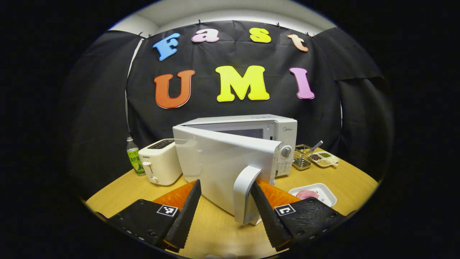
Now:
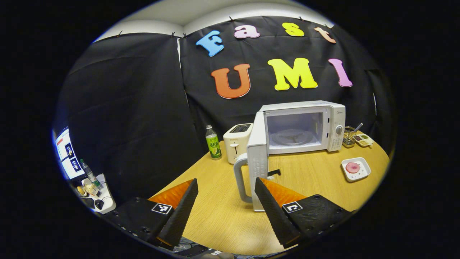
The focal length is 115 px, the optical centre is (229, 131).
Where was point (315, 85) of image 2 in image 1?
[267, 96]
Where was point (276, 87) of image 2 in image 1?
[218, 98]
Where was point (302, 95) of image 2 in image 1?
[249, 108]
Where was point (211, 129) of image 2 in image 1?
[132, 142]
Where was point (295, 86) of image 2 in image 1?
[242, 97]
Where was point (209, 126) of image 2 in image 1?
[129, 139]
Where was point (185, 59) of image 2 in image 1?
[137, 62]
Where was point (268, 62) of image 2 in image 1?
[217, 69]
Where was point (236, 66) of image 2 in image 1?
[181, 72]
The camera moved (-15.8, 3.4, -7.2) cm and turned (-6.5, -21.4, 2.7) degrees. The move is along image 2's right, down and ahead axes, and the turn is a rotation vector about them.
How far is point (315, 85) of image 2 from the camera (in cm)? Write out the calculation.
In image 1: (267, 96)
Lens distortion: too large to triangulate
Estimated depth ≈ 58.0 cm
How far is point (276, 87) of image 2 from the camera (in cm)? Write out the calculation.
In image 1: (218, 98)
Lens distortion: too large to triangulate
Estimated depth ≈ 69.3 cm
